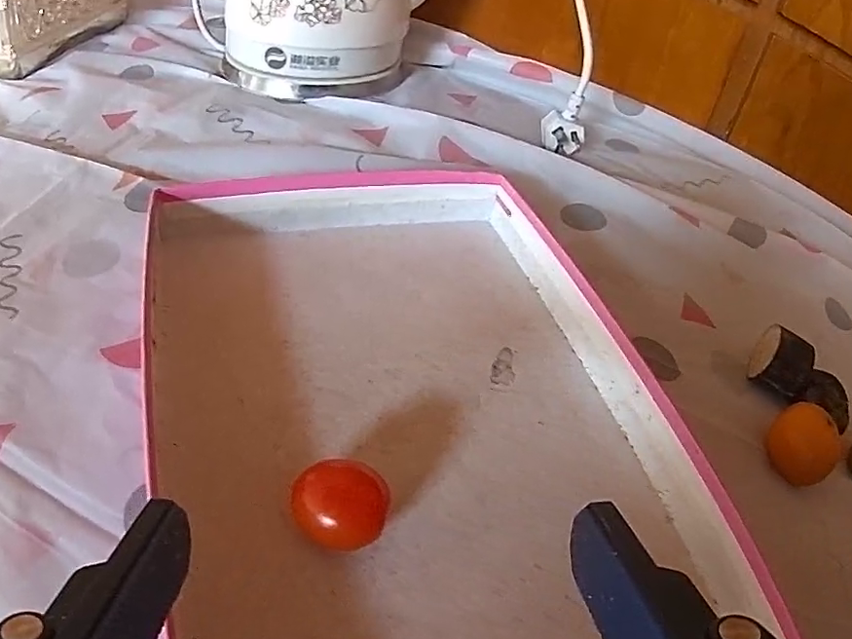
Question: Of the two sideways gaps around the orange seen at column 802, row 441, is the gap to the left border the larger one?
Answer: Yes.

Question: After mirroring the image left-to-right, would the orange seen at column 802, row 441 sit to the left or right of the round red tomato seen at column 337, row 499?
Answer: Left.

